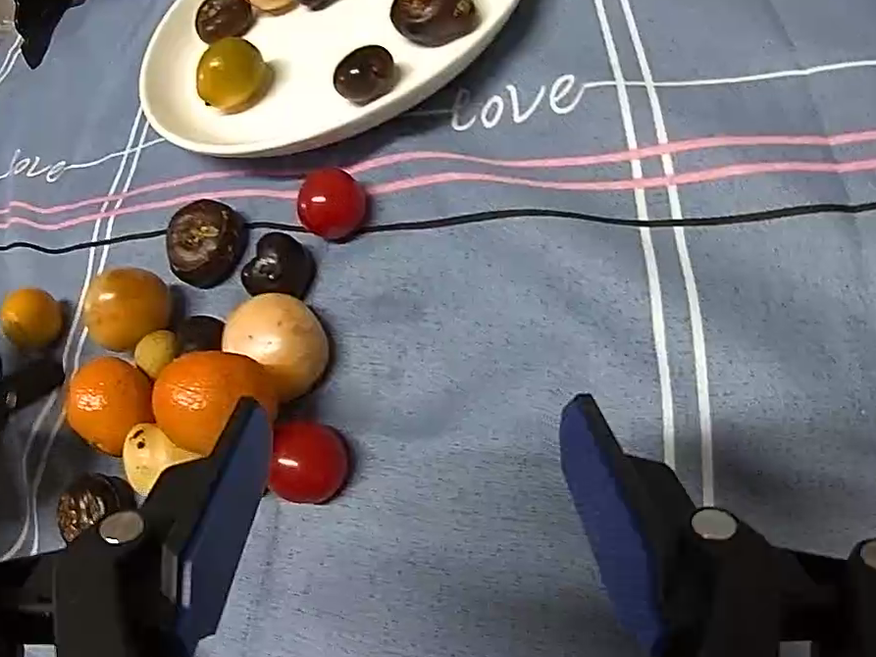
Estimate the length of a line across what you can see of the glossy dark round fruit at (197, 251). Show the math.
True span ≈ 4.2 cm
Endpoints: (180, 279), (226, 206)
Span in pixels = √((226 - 180)² + (279 - 206)²) = 86 px
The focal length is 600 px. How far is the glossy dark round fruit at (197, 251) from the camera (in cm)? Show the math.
Distance = focal length × true span / span in pixels = 600 × 4.2 / 86 = 29.3 cm
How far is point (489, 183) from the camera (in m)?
0.25
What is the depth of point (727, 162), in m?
0.22
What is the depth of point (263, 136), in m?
0.32
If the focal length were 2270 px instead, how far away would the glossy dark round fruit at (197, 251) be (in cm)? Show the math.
Distance = focal length × true span / span in pixels = 2270 × 4.2 / 86 = 110.9 cm
